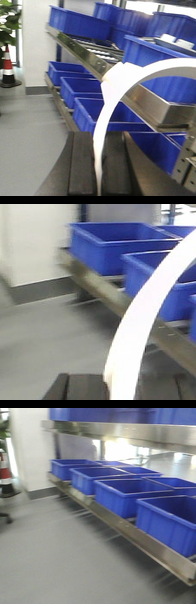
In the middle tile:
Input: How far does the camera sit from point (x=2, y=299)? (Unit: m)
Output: It's roughly 2.568 metres from the lens.
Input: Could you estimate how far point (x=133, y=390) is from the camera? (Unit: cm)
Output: Its depth is about 10.1 centimetres.
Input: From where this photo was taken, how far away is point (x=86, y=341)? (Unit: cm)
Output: That's 217.3 centimetres.
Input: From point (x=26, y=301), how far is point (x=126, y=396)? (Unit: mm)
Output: roughly 2465 millimetres
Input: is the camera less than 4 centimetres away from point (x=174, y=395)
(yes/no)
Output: no
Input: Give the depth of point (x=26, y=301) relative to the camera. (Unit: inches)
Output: I'd estimate 99.5 inches.
